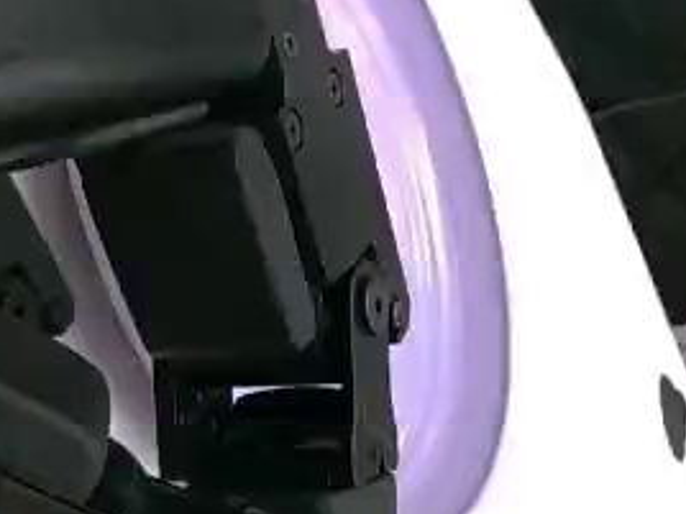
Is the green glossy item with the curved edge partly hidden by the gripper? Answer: The glossy item with the curved edge is partly hidden by the gripper, but it is light purple, not green.
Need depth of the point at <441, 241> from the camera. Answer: 352 mm
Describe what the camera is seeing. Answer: A dark mechanical gripper with screws and hinged joints fills much of the left and middle of the view. Behind it is a glossy lavender item with a rounded edge, next to a bright white area. The upper right corner is very dark.
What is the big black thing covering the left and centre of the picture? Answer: It is part of the robot's gripper, with jointed links and screws.
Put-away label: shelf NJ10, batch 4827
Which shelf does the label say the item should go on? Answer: Shelf NJ10
